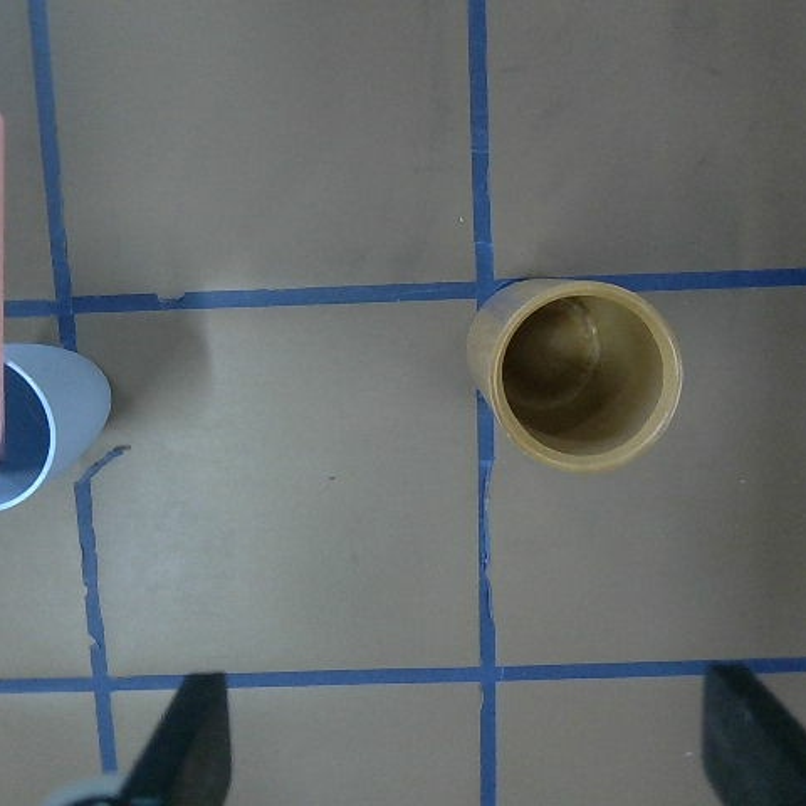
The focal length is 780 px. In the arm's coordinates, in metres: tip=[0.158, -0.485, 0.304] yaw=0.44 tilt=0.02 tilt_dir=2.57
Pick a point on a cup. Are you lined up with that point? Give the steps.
Cup: pixel (57, 393)
Where the gripper would land: (429, 450)
Error right in the picture ~ -0.180 m
Error up in the picture ~ 0.046 m
Picture right, in the arm's axes = (cos(yaw), sin(yaw)) = (cos(0.44), sin(0.44)) = (0.905, 0.426)
Picture up, in the arm's axes = (-sin(yaw), cos(yaw)) = (-0.426, 0.905)
Move = error right * picture right + error up * picture up = -0.180 * (0.905, 0.426) + 0.046 * (-0.426, 0.905) = (-0.182, -0.035) m
Goal = tip + move = (0.158, -0.485) + (-0.182, -0.035) = (-0.024, -0.520) m
Distance to move = sqrt((-0.182)**2 + (-0.035)**2) = 0.185 m
Lined up (within 0.02 m)? 0.185 >= 0.02, so no
